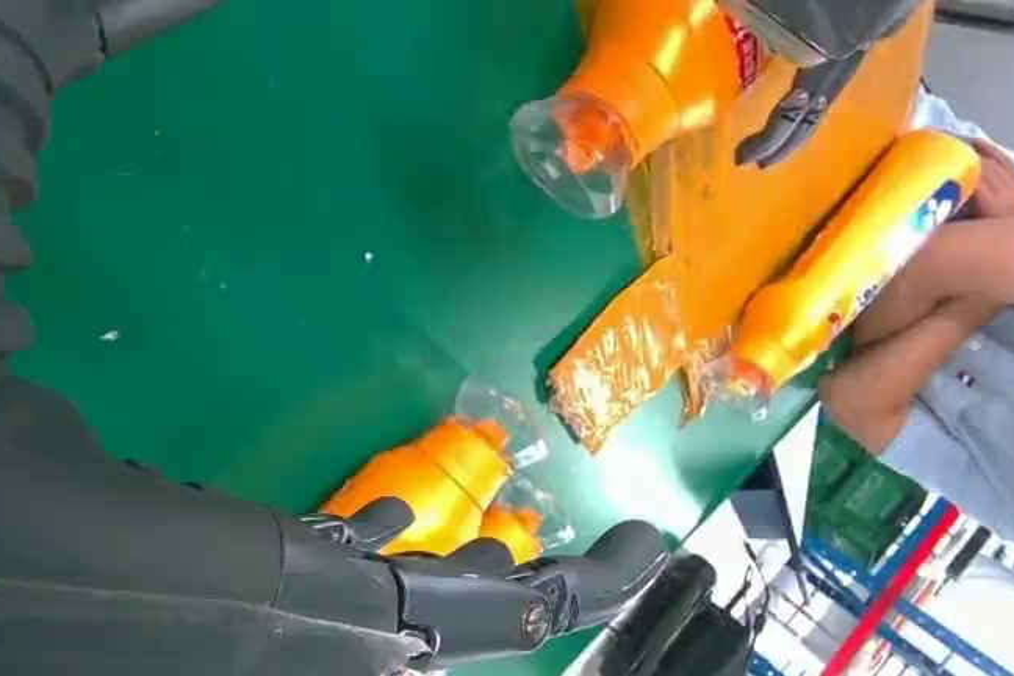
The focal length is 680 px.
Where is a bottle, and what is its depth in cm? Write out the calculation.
Pixel: (919, 183)
Edges: (719, 400), (959, 140)
Size in the image = sqrt((959 - 719)^2 + (400 - 140)^2) = 354 px
True size: about 28.2 cm
Distance = focal length * true size / size in the image = 680 * 28.2 / 354 = 54.2 cm
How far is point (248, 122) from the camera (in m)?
0.244
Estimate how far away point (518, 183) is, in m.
0.340
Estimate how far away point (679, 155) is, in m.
0.404
